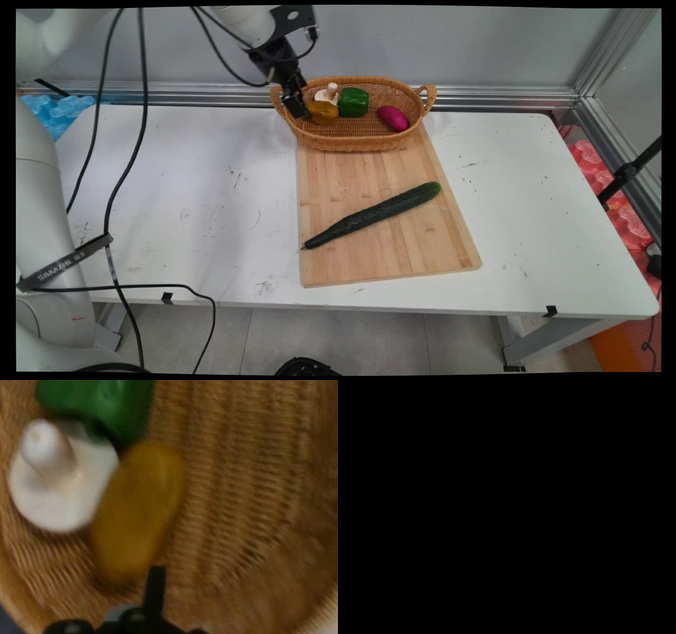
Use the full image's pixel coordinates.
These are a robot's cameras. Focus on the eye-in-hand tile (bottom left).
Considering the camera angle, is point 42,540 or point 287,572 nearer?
point 287,572

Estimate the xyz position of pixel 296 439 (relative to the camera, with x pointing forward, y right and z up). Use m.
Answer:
(0.324, 0.085, 0.045)

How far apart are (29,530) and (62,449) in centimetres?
7.5

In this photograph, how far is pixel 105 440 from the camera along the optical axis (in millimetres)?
334

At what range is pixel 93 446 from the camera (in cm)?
33.1

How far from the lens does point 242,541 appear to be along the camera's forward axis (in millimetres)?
330

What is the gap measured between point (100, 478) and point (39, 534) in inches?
2.41

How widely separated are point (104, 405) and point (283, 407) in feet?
0.392

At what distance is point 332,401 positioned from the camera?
0.308m

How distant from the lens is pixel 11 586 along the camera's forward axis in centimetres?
31.6

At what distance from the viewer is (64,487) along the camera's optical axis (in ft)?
1.068

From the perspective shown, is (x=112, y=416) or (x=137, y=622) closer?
(x=137, y=622)

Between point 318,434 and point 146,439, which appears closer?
point 318,434

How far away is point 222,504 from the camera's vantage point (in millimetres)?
336

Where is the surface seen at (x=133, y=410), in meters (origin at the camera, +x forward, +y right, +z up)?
(0.323, -0.023, 0.063)

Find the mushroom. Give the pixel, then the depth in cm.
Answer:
(60, 478), 31.9 cm

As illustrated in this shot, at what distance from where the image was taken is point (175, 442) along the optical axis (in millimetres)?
349

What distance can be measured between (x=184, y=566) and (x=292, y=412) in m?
0.128
